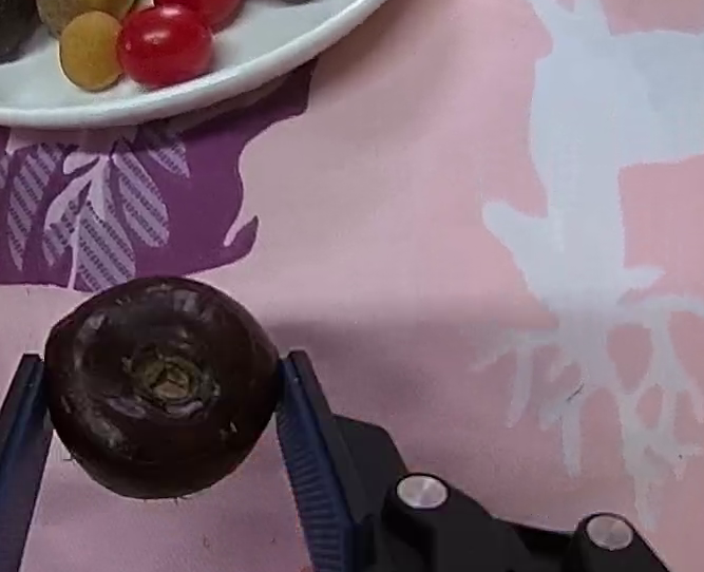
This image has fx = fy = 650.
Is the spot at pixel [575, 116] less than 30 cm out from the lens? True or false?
True.
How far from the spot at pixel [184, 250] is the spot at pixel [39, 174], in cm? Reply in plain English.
Taking depth into account, the spot at pixel [39, 174] and the spot at pixel [184, 250] are 7 cm apart.
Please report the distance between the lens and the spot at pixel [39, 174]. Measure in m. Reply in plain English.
The z-distance from the camera to the spot at pixel [39, 174] is 0.21 m.
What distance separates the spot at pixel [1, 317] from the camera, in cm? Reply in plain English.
The spot at pixel [1, 317] is at a depth of 19 cm.
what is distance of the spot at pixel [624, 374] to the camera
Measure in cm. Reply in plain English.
The spot at pixel [624, 374] has a depth from the camera of 18 cm.
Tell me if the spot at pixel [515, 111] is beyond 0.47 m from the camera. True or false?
False.
